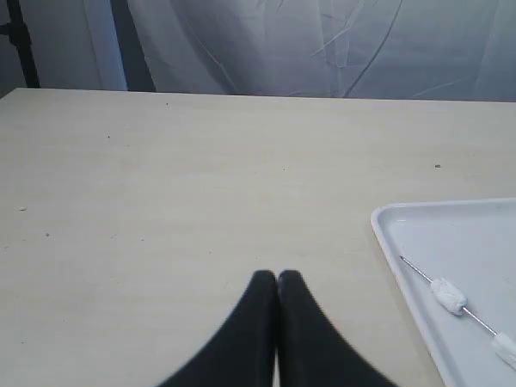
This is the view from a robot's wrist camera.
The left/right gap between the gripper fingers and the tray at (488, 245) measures nineteen centimetres to the right.
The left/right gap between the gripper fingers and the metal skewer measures fifteen centimetres to the right.
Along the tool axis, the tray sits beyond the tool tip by twenty-four centimetres.
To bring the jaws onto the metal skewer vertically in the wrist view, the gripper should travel thirteen centimetres down.
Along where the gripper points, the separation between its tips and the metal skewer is sixteen centimetres.
